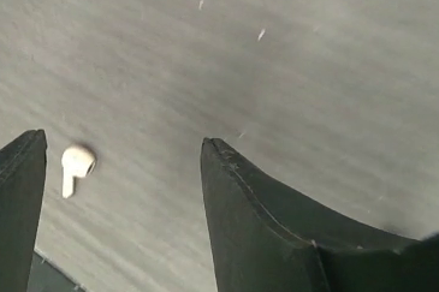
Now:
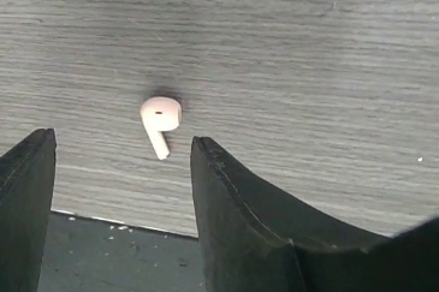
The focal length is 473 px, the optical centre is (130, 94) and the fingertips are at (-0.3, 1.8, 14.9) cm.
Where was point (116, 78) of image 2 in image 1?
[62, 121]
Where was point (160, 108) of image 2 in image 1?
[78, 156]
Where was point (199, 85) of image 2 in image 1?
[114, 153]
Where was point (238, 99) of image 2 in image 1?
[135, 176]
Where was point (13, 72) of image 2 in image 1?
out of view
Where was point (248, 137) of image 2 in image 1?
[131, 210]
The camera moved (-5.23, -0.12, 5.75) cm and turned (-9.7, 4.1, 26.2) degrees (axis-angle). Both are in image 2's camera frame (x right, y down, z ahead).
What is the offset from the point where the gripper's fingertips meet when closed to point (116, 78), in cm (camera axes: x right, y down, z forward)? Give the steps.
In image 1: (62, 121)
Lens distortion: small
Without the rotation = (62, 121) rotated by (9.7, -4.1, -26.2) degrees = (29, 79)
Parallax in x = 29 - 116 = -87 px
Pixels from centre = 29 - 130 = -101 px
Depth = (focal length * move right - pixels from centre * move ahead) / parallax = (473 * (-5.23) - (-101) * 5.75) / (-87) = (-2473.79 - (-580.75)) / (-87) = -1893.04 / (-87) = 21.8 cm
Right of the camera = (x - centre x) * depth / focal length = (116 - 130) * 21.8 / 473 = -0.6 cm
Down from the camera = (y - centre y) * depth / focal length = (78 - 94) * 21.8 / 473 = -0.7 cm
Offset = (right, down, depth) - fingertips = (-0.6, -0.7, 21.8) - (-0.3, 1.8, 14.9) = (-0.3, -2.5, 6.9) cm
Is that point where the fingertips would close? no
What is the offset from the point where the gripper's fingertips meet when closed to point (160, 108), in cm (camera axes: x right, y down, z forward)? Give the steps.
In image 1: (78, 156)
Lens distortion: small
Without the rotation = (78, 156) rotated by (9.7, -4.1, -26.2) degrees = (60, 103)
Parallax in x = 60 - 160 = -100 px
Pixels from centre = 60 - 130 = -70 px
Depth = (focal length * move right - pixels from centre * move ahead) / parallax = (473 * (-5.23) - (-70) * 5.75) / (-100) = (-2473.79 - (-402.5)) / (-100) = -2071.29 / (-100) = 20.7 cm
Right of the camera = (x - centre x) * depth / focal length = (160 - 130) * 20.7 / 473 = 1.3 cm
Down from the camera = (y - centre y) * depth / focal length = (108 - 94) * 20.7 / 473 = 0.6 cm
Offset = (right, down, depth) - fingertips = (1.3, 0.6, 20.7) - (-0.3, 1.8, 14.9) = (1.6, -1.2, 5.8) cm
Is that point where the fingertips would close? no
